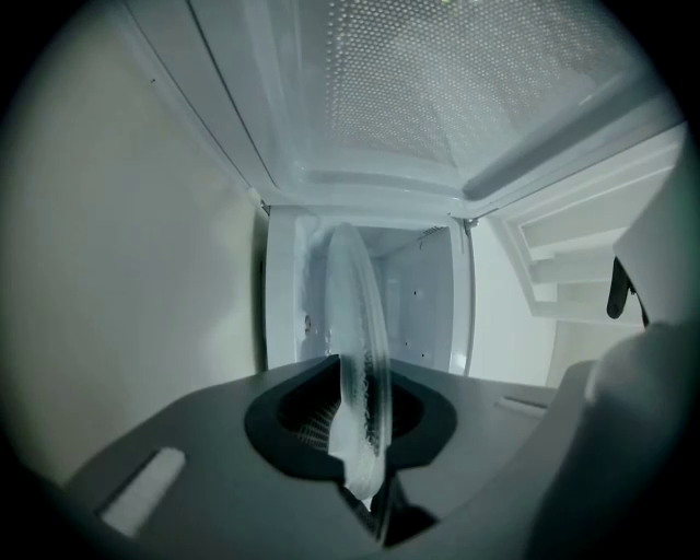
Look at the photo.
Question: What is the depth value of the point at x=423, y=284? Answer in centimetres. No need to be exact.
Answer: About 25 cm.

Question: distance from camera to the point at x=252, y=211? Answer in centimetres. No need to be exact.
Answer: About 15 cm.

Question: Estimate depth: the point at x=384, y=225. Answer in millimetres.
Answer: About 177 mm.

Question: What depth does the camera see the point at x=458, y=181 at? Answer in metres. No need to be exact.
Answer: About 0.11 m.

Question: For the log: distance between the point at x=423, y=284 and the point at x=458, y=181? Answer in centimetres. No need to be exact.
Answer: About 17 cm.

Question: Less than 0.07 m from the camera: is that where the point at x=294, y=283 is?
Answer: No.

